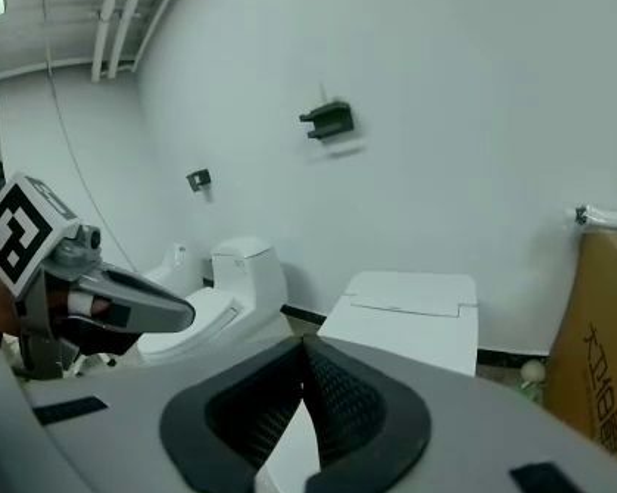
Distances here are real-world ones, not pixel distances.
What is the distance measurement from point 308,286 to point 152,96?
221.5 centimetres

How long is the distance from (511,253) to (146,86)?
115.86 inches

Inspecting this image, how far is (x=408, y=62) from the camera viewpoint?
517 millimetres

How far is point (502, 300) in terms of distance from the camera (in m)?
0.64

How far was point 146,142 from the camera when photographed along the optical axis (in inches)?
74.52

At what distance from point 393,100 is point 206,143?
1191 mm

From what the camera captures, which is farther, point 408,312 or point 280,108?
point 280,108

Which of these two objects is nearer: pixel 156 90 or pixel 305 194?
pixel 305 194

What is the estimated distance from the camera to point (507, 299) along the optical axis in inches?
24.64

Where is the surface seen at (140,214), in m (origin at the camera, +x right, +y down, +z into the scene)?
(-1.735, -0.312, 1.949)

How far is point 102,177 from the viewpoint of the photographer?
162.9 cm

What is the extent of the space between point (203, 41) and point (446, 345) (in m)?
1.78

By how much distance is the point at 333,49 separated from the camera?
2.032 ft

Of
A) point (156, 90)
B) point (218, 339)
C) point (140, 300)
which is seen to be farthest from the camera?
point (156, 90)

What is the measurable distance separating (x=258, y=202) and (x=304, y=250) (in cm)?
37.8

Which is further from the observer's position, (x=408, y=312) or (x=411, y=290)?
(x=411, y=290)

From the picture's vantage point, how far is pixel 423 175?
0.66m

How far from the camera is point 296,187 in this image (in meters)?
1.00

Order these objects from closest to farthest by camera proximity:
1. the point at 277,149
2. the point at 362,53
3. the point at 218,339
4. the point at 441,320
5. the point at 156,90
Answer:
the point at 441,320, the point at 362,53, the point at 218,339, the point at 277,149, the point at 156,90

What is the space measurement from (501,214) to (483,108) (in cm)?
31.7

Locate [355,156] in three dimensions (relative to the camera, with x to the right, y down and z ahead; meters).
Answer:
(0.175, -0.329, 0.768)

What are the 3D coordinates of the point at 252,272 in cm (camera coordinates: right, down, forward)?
(-24.1, 11.6, 94.3)

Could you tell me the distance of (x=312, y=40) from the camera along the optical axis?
2.098 ft
